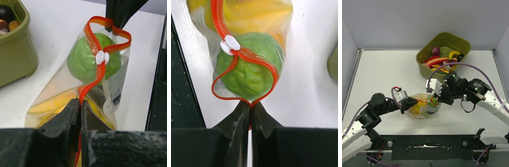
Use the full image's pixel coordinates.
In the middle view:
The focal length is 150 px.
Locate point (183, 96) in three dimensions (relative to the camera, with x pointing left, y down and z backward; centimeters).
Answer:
(17.4, 3.2, -36.5)

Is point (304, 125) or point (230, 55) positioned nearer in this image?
point (230, 55)

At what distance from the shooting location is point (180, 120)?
1.226 ft

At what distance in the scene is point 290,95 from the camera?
0.403 m

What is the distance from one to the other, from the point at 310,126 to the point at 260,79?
35.6cm

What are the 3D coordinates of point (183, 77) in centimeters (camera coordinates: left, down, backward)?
(17.0, -1.5, -35.7)

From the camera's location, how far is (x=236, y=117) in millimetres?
93

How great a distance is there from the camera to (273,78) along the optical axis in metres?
0.134

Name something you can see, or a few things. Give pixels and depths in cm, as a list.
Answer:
- green lime [252, 74]: 13.1 cm

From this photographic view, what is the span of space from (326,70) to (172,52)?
38.9 centimetres

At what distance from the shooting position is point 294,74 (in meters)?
0.393

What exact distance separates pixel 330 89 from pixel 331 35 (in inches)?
5.58

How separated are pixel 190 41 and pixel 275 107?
0.269 meters

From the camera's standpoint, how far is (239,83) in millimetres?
137

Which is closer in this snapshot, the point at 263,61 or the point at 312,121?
the point at 263,61

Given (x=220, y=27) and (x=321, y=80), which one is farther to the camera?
(x=321, y=80)

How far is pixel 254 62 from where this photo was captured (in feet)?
0.414

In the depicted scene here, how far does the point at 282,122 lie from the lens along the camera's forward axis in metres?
0.415
